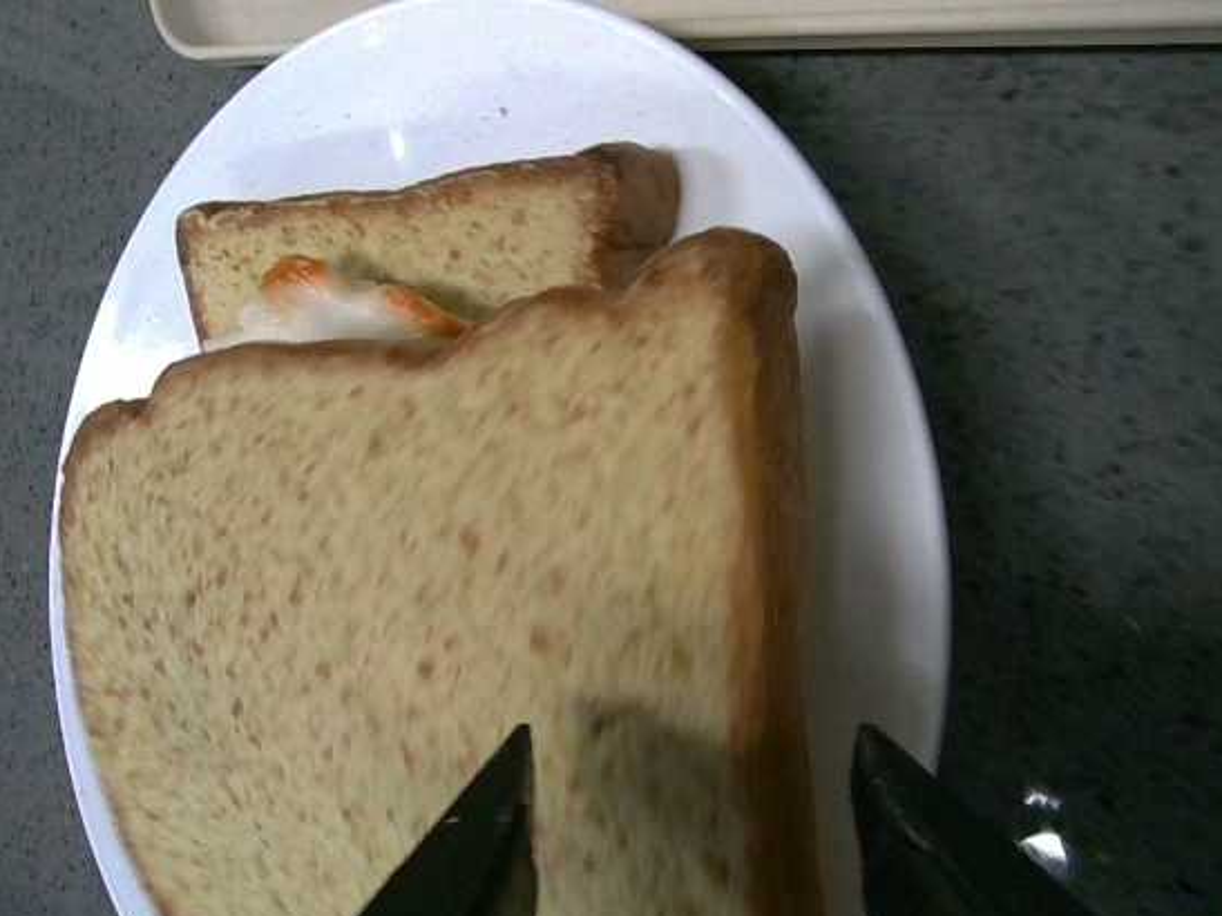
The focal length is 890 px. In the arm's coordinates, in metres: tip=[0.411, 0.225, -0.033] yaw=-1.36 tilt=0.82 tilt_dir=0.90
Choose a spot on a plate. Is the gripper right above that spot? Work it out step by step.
Plate: pixel (414, 90)
Spot straight below the gripper: (684, 743)
Error right in the picture ≈ -0.068 m
Error up in the picture ≈ 0.111 m
Picture right, in the arm's axes = (cos(yaw), sin(yaw)) = (cos(-1.36), sin(-1.36)) = (0.209, -0.978)
Picture up, in the arm's axes = (-sin(yaw), cos(yaw)) = (0.978, 0.209)
Move = error right × picture right + error up × picture up = -0.068 × (0.209, -0.978) + 0.111 × (0.978, 0.209) = (0.094, 0.090) m
Target = tip + move = (0.411, 0.225) + (0.094, 0.090) = (0.505, 0.315) m
Length of the move = √(0.094² + 0.090²) = 0.130 m
Lined up (within 0.02 m)? 0.130 ≥ 0.02, so no
